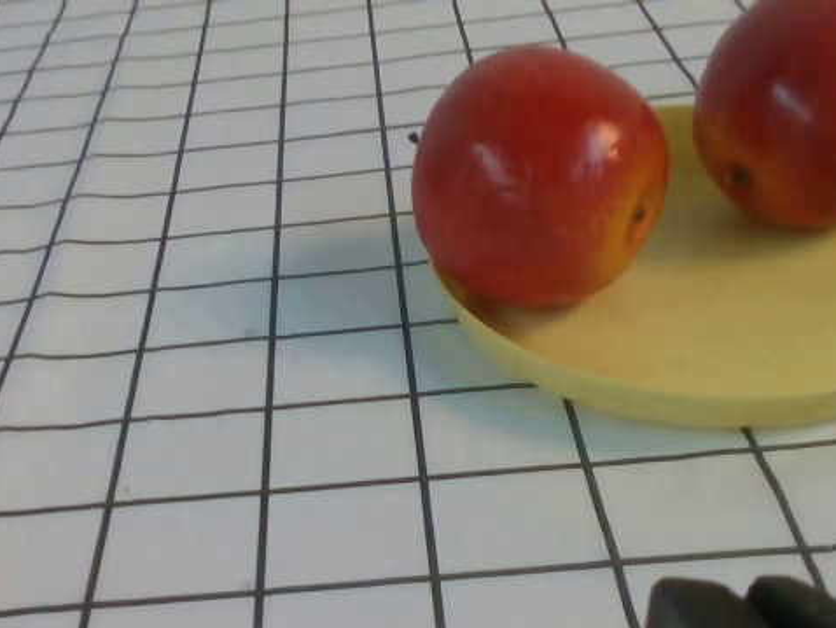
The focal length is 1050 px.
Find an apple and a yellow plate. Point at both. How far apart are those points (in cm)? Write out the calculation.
Apple: at (541, 174), depth ≈ 32.0 cm
Yellow plate: at (738, 322), depth ≈ 35.0 cm
Difference in the image plane ≈ 8.3 cm
Depth difference = 35.0 - 32.0 = 3.0 cm
Distance = √(difference in the image plane² + depth difference²) = √(8.3² + 3.0²) = 8.8 cm
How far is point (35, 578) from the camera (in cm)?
30.9
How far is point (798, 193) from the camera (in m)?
0.353
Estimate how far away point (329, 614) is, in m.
0.284
